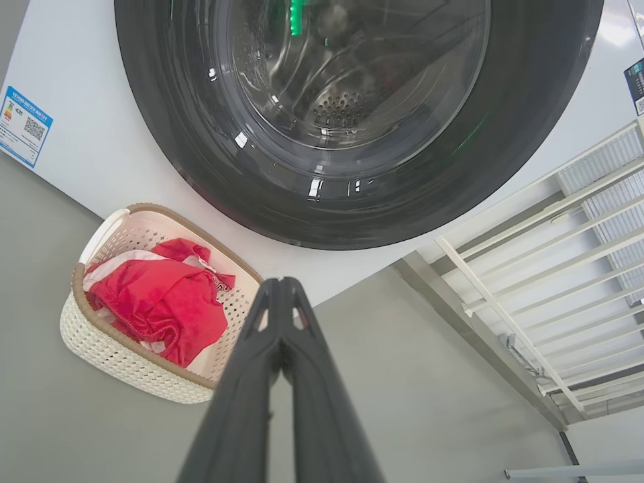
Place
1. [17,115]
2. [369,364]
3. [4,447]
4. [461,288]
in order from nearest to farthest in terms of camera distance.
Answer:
[4,447] → [17,115] → [369,364] → [461,288]

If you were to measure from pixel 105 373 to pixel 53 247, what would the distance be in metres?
0.200

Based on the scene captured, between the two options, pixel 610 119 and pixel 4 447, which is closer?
pixel 4 447

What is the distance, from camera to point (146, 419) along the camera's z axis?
416mm

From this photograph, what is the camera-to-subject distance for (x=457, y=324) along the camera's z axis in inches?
68.11

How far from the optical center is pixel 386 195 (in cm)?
48.3

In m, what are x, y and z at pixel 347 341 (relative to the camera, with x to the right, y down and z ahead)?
(0.079, 0.306, 0.992)

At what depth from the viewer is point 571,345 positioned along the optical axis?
1.912 meters

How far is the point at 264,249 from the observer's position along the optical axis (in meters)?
0.545

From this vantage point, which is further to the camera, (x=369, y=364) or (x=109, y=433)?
(x=369, y=364)

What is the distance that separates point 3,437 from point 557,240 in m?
1.952

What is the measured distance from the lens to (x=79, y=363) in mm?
381

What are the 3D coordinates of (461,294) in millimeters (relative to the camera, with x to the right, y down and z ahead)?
(743, 287, 1812)

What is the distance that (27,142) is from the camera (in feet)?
1.389

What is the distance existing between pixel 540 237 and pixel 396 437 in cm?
120.4

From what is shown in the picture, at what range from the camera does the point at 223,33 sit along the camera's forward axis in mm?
384

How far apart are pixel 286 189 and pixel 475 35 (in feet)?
0.940

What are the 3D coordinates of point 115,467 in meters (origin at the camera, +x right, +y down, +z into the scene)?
(-0.259, 0.287, 0.356)

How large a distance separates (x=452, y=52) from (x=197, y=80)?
307 mm

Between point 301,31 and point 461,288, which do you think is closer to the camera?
point 301,31

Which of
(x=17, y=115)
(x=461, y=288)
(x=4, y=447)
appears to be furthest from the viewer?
(x=461, y=288)

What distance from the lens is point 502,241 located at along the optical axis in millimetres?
1657

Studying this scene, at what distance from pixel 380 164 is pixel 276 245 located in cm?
20.4
